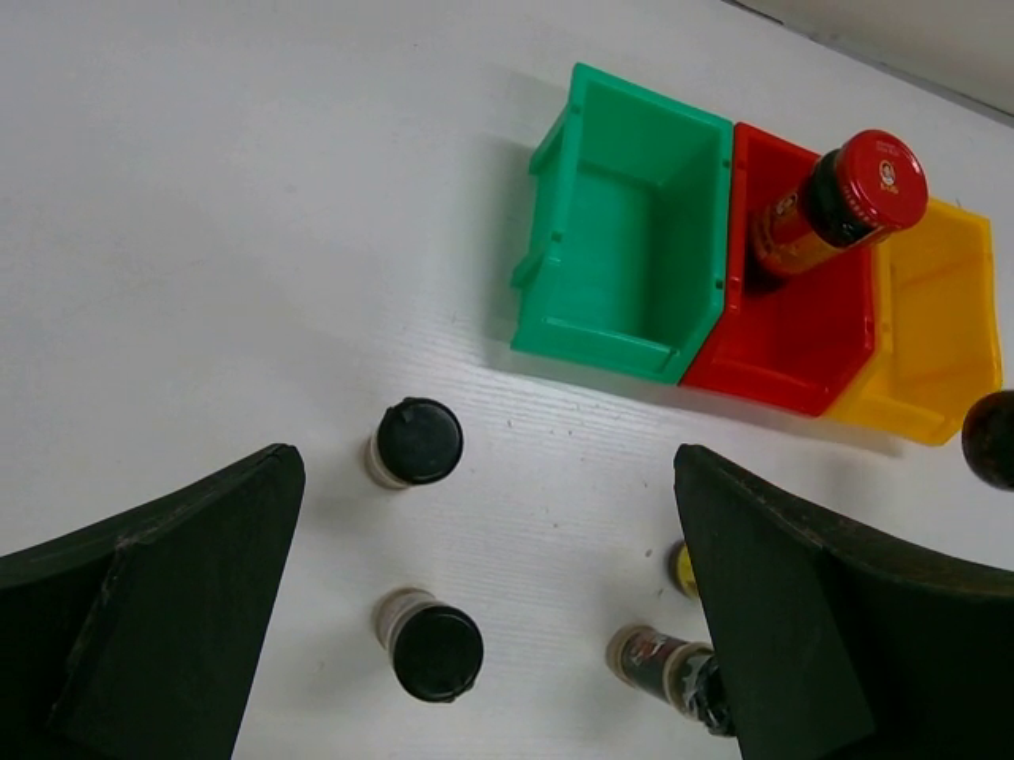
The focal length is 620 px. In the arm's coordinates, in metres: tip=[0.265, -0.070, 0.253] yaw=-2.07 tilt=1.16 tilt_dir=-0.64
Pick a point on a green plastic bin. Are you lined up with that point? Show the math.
Green plastic bin: pixel (621, 273)
Going straight down, the gripper lands at: (383, 510)
Error right in the image ≈ 0.166 m
Error up in the image ≈ 0.172 m
Image right, in the arm's axes = (cos(yaw), sin(yaw)) = (cos(-2.07), sin(-2.07)) = (-0.479, -0.878)
Image up, in the arm's axes = (-sin(yaw), cos(yaw)) = (0.878, -0.479)
Move = error right × image right + error up × image up = 0.166 × (-0.479, -0.878) + 0.172 × (0.878, -0.479) = (0.072, -0.228) m
New position = tip + move = (0.265, -0.070) + (0.072, -0.228) = (0.337, -0.298) m
Distance to move = √(0.072² + (-0.228)²) = 0.239 m
Lined up (within 0.02 m)? 0.239 ≥ 0.02, so no
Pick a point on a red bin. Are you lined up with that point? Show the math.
Red bin: pixel (786, 347)
Going straight down, the gripper lands at: (383, 510)
Error right in the image ≈ 0.303 m
Error up in the image ≈ 0.125 m
Image right, in the arm's axes = (cos(yaw), sin(yaw)) = (cos(-2.07), sin(-2.07)) = (-0.479, -0.878)
Image up, in the arm's axes = (-sin(yaw), cos(yaw)) = (0.878, -0.479)
Move = error right × image right + error up × image up = 0.303 × (-0.479, -0.878) + 0.125 × (0.878, -0.479) = (-0.035, -0.326) m
New position = tip + move = (0.265, -0.070) + (-0.035, -0.326) = (0.230, -0.396) m
Distance to move = √((-0.035)² + (-0.326)²) = 0.328 m
Lined up (within 0.02 m)? 0.328 ≥ 0.02, so no
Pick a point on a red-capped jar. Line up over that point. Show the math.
Red-capped jar: pixel (864, 193)
Going straight down, the gripper lands at: (383, 510)
Error right in the image ≈ 0.256 m
Error up in the image ≈ 0.176 m
Image right, in the arm's axes = (cos(yaw), sin(yaw)) = (cos(-2.07), sin(-2.07)) = (-0.479, -0.878)
Image up, in the arm's axes = (-sin(yaw), cos(yaw)) = (0.878, -0.479)
Move = error right × image right + error up × image up = 0.256 × (-0.479, -0.878) + 0.176 × (0.878, -0.479) = (0.032, -0.309) m
New position = tip + move = (0.265, -0.070) + (0.032, -0.309) = (0.297, -0.379) m
Distance to move = √(0.032² + (-0.309)²) = 0.311 m
Lined up before moving (within 0.02 m)? 0.311 ≥ 0.02, so no
